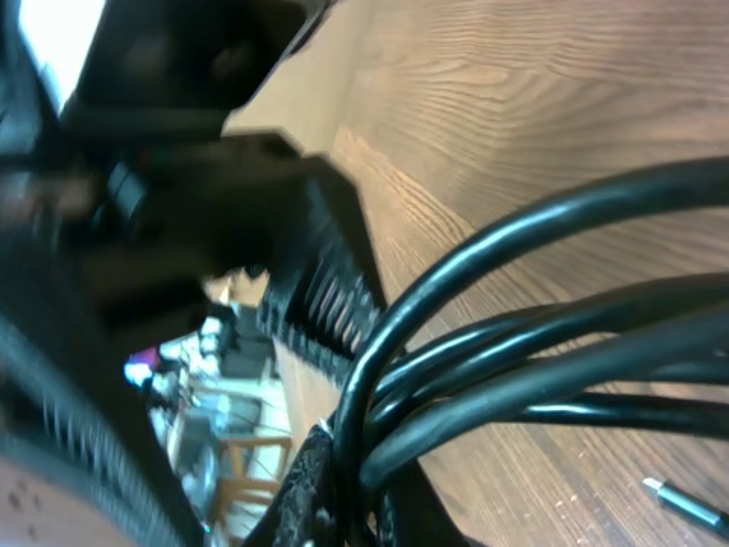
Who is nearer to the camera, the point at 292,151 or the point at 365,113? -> the point at 292,151
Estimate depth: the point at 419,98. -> 54.3 centimetres
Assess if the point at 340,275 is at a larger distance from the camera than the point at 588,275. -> no
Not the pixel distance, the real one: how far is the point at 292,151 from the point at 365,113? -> 57.9 centimetres
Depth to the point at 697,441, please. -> 19.9 centimetres
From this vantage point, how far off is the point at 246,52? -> 11.4 centimetres
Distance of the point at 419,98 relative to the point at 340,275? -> 44.5 centimetres
